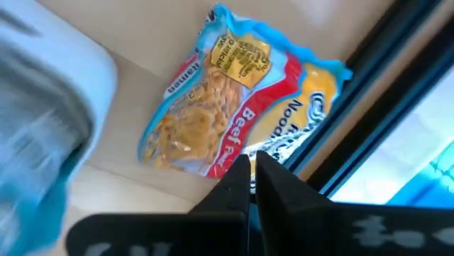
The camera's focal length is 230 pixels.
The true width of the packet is 10.1 cm.
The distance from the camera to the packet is 14.9 cm.
